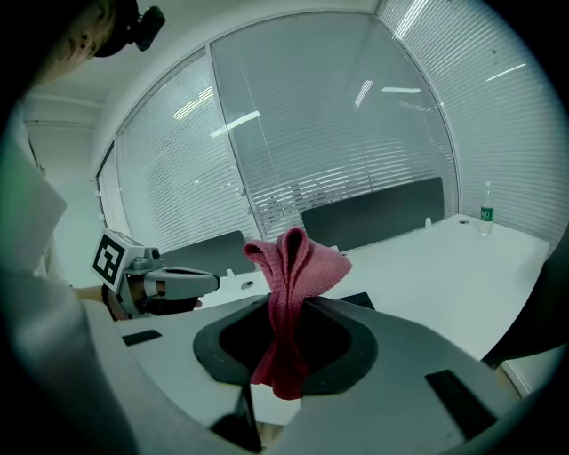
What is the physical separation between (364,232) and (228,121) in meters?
0.879

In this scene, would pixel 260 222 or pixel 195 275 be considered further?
pixel 260 222

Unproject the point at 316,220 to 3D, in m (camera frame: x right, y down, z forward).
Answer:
(0.134, -0.038, 0.590)

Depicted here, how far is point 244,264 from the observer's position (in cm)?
69.2

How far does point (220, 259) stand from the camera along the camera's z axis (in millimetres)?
700

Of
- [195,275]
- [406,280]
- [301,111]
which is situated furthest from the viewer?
[301,111]

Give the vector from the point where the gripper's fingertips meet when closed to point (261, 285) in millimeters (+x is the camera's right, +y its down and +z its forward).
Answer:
(-106, 201, 466)

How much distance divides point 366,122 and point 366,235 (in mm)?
549

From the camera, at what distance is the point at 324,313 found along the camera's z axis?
71 millimetres

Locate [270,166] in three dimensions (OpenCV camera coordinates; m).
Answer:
(-0.077, -0.297, 0.599)

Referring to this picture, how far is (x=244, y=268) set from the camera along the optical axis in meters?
0.701

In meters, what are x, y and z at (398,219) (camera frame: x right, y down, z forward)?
(0.546, -0.051, 0.545)

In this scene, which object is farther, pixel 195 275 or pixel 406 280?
pixel 406 280

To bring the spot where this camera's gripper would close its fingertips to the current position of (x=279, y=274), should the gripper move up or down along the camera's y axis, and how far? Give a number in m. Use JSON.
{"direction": "up", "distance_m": 0.020}

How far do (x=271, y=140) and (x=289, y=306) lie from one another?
0.679 metres

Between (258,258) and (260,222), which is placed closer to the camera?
(258,258)

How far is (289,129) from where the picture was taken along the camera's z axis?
0.544 meters

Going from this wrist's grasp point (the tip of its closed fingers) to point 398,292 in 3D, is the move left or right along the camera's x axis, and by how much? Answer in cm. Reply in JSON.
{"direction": "right", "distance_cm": 32.7}

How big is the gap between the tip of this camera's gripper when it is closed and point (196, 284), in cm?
13.1

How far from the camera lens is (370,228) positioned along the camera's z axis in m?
0.572

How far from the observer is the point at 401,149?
488 millimetres

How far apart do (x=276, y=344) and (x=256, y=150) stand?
27.61 inches

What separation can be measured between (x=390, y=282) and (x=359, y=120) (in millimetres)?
701

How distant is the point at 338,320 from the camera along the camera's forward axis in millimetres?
62

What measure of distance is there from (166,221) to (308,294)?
106.4 centimetres

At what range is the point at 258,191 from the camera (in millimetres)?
632

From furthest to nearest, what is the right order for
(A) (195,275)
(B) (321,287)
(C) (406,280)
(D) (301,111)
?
(D) (301,111)
(C) (406,280)
(A) (195,275)
(B) (321,287)
